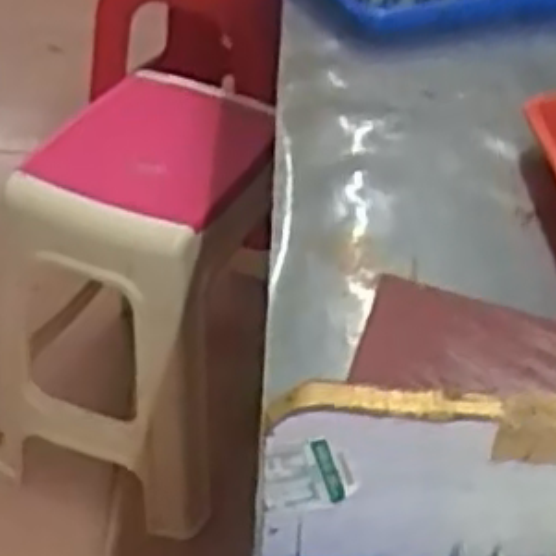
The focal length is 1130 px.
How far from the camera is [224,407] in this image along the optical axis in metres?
1.72

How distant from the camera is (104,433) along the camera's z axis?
1445 millimetres

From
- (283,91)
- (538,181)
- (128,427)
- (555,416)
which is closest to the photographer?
(555,416)

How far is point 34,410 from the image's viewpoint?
149.8 centimetres

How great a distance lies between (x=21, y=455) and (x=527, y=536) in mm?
1121

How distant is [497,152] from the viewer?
2.841 feet

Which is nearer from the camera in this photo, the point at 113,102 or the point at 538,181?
the point at 538,181

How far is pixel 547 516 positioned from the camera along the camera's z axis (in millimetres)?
498

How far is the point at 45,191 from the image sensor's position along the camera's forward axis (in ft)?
4.29

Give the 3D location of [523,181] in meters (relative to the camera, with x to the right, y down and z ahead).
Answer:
(0.184, -0.072, 0.836)

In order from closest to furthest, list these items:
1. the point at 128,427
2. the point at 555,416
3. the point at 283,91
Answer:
1. the point at 555,416
2. the point at 283,91
3. the point at 128,427

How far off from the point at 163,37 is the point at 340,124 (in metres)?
1.16

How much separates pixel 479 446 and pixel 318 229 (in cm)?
32.3

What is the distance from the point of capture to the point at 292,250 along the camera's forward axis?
29.90 inches

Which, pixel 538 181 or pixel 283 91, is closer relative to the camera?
pixel 538 181

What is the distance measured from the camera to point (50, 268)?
6.038 feet

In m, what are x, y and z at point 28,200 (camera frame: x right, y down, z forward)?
(-0.276, -0.086, 1.310)

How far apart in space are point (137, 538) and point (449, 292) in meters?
0.88

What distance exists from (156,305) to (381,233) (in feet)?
2.02

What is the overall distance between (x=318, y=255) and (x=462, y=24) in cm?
38.7

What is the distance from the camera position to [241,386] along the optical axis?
1.72 m

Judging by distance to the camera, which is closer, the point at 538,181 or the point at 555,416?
the point at 555,416

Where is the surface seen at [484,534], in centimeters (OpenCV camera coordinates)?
(9.4, 11.7, 50.6)
